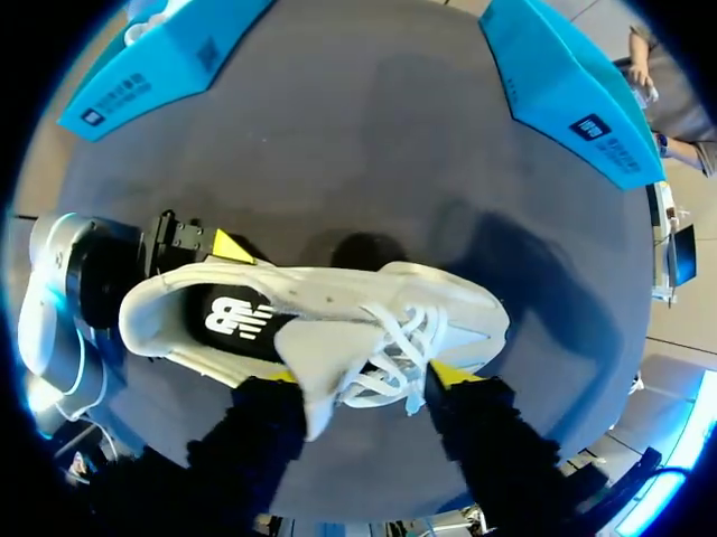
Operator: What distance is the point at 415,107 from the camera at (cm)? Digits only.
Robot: 20.9
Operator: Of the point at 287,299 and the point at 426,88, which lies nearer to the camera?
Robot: point at 287,299
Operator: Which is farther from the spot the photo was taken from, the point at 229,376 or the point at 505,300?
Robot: point at 505,300
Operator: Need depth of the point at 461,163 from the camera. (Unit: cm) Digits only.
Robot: 21.8
